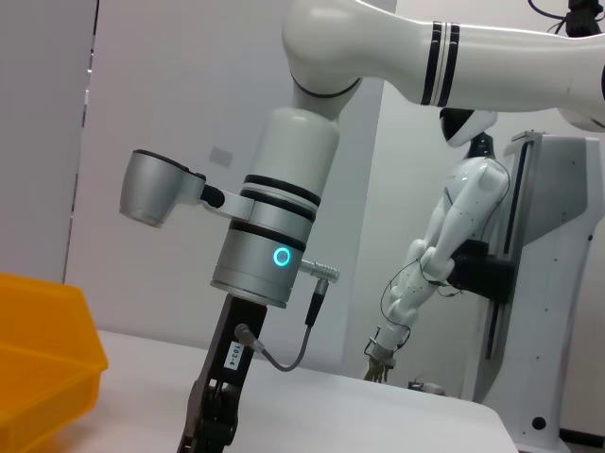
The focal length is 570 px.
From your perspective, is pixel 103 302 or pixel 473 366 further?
pixel 473 366

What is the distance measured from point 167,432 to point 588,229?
1.731m

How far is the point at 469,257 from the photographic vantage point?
6.222ft

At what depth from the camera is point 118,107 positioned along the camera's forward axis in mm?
789

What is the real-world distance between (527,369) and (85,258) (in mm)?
1617

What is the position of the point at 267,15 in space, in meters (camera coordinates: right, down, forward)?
(-0.039, -0.282, 0.762)

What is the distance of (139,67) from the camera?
2.566ft

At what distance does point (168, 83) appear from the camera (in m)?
0.780

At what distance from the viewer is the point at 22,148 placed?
687 millimetres

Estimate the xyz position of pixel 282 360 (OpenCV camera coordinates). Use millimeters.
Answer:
(-19, 180, 786)

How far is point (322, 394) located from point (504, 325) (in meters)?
1.451

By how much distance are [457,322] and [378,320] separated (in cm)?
36.1

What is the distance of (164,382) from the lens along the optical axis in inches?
25.21

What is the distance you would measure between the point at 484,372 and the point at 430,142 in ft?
3.026

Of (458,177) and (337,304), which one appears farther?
(458,177)

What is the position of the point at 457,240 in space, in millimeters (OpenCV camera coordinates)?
(500, 34, 1801)

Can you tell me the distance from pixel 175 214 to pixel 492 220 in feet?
4.810

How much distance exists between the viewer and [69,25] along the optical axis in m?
0.736

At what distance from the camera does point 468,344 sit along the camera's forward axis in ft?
8.063

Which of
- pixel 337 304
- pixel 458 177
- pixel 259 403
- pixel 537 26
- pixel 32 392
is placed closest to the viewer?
pixel 32 392

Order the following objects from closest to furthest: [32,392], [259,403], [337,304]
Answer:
1. [32,392]
2. [259,403]
3. [337,304]

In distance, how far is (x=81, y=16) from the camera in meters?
0.762

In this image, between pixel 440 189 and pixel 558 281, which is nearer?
pixel 558 281
